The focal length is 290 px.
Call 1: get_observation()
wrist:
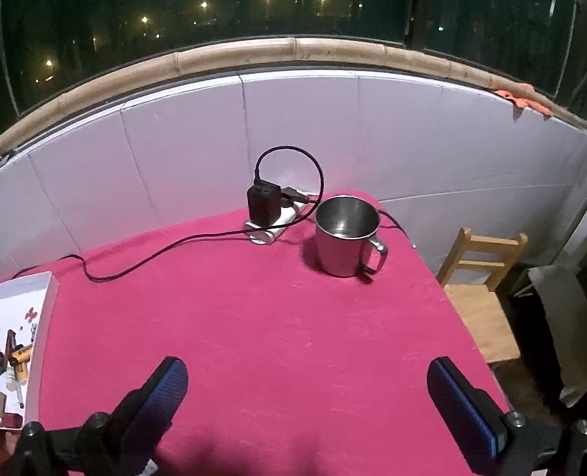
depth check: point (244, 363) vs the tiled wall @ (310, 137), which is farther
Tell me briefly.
It's the tiled wall @ (310, 137).
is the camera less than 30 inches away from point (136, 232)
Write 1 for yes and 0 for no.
1
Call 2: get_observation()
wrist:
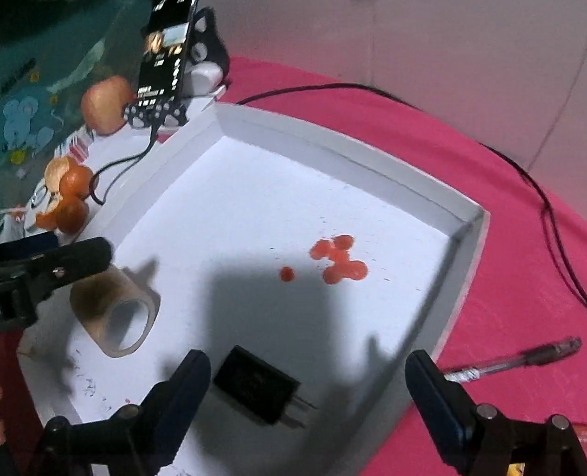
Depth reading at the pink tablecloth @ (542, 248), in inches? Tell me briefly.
It's about 6.7 inches away.
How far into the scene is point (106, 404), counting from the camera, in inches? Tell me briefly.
Roughly 6.2 inches.
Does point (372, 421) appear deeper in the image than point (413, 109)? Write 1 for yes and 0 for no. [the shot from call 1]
0
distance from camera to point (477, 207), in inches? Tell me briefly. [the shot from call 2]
Point (477, 207) sits about 6.2 inches away.
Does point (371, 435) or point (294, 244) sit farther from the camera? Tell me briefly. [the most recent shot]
Point (294, 244) lies farther out.
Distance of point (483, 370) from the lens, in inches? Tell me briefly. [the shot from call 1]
Around 11.7 inches.
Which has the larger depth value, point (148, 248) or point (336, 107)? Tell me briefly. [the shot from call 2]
Point (336, 107) is more distant.
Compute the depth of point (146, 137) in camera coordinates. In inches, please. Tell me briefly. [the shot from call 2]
It's roughly 12.3 inches from the lens.
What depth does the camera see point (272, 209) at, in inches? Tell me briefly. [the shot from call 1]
Close to 17.6 inches.
